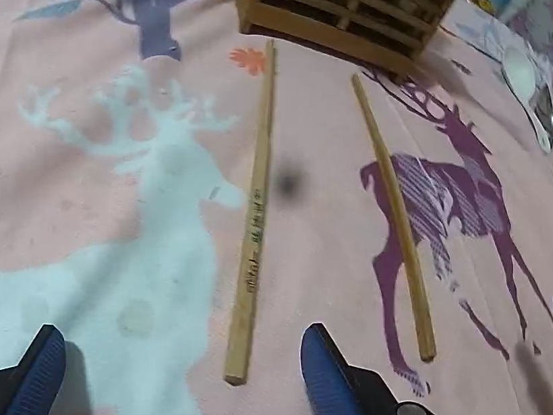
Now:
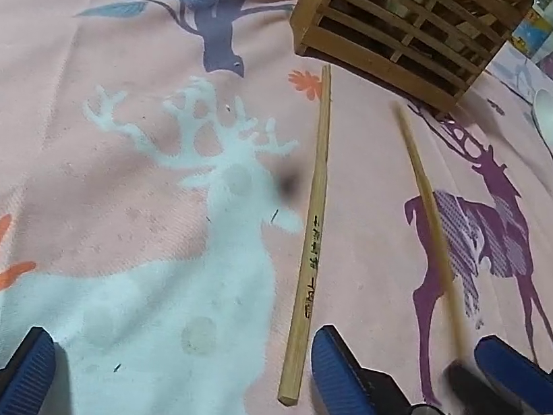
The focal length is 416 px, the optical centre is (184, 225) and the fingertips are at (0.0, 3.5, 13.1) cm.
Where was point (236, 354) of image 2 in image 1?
[176, 334]
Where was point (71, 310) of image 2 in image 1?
[8, 304]
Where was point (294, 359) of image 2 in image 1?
[238, 334]
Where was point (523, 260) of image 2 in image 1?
[499, 217]
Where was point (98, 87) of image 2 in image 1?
[31, 87]
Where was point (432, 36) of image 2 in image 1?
[381, 0]
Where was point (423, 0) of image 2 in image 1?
out of view
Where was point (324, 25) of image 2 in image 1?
[266, 1]
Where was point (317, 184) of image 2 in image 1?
[260, 157]
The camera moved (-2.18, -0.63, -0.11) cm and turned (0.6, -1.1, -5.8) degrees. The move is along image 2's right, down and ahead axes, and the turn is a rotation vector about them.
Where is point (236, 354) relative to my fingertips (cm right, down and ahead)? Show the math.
Same point in image 1: (176, 334)
Lens distortion: small
Corrected for the turn = (176, 334) rotated by (-0.6, 1.1, 5.8) degrees = (173, 338)
Parallax in x = 173 - 236 = -63 px
Pixels from centre = 173 - 184 = -11 px
Depth = (focal length · move right - pixels from centre · move ahead) / parallax = (416 · (-2.18) - (-11) · (-0.11)) / (-63) = (-906.88 - 1.21) / (-63) = -908.09 / (-63) = 14.4 cm
Right of the camera ≈ 1.9 cm
Down from the camera ≈ 4.6 cm
Offset = (right, down, depth) - fingertips = (1.9, 4.6, 14.4) - (0.0, 3.5, 13.1) = (1.9, 1.1, 1.3) cm
Between the fingers? maybe
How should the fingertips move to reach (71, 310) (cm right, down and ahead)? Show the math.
Same point in image 1: (8, 304)
Lens distortion: too large to triangulate
Estimated depth ≈ 12.8 cm
Right of the camera = (x - centre x) · depth / focal length = (71 - 184) · 12.8 / 416 = -3.5 cm
Down from the camera = (y - centre y) · depth / focal length = (310 - 225) · 12.8 / 416 = 2.6 cm
Offset = (right, down, depth) - fingertips = (-3.5, 2.6, 12.8) - (0.0, 3.5, 13.1) = (-3.5, -0.9, -0.3) cm
Between the fingers? maybe
